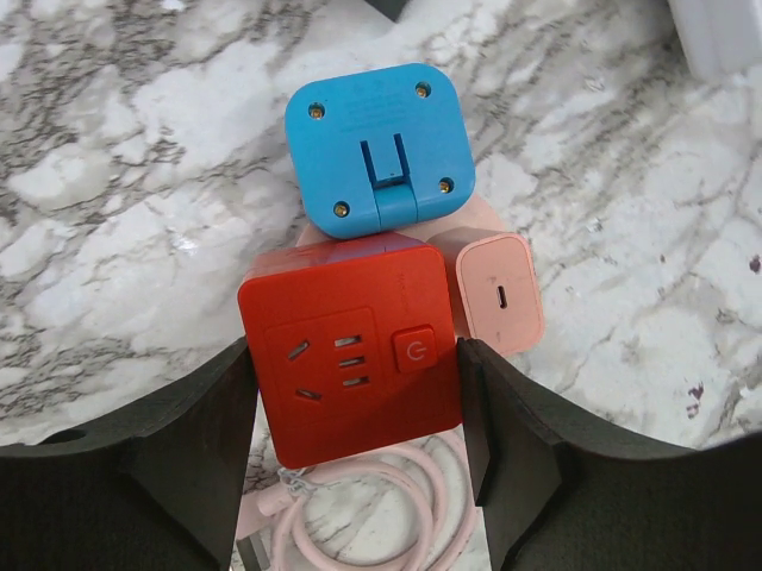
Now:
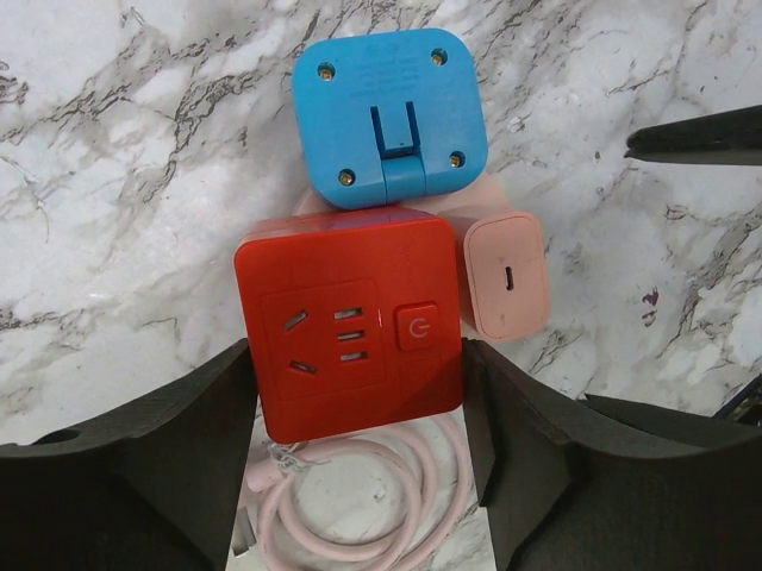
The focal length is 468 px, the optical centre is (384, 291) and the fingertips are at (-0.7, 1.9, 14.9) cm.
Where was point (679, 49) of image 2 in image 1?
[743, 174]
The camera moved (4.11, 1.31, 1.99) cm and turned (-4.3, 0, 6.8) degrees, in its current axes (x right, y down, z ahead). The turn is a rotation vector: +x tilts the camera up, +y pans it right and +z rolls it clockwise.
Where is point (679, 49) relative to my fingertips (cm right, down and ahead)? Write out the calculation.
Match in image 1: (743, 174)
Lens distortion: small
With the camera's turn undone = (743, 174) rotated by (4.3, 0, -6.8) degrees = (733, 93)
Shift in x = 733 − 679 = 54 px
Pixels from centre = 733 − 384 = 349 px
Depth = (focal length × move right − pixels from centre × move ahead) ÷ shift = (468 × 4.11 − 349 × 1.99) ÷ 54 = (1923.48 − 694.51) ÷ 54 = 1228.97 ÷ 54 = 22.8 cm
Right of the camera ≈ 14.5 cm
Down from the camera ≈ -12.0 cm
Offset = (right, down, depth) − fingertips = (14.5, -12.0, 22.8) − (-0.7, 1.9, 14.9) = (15.2, -13.9, 7.9) cm
Would the fingertips close on that exact spot? no
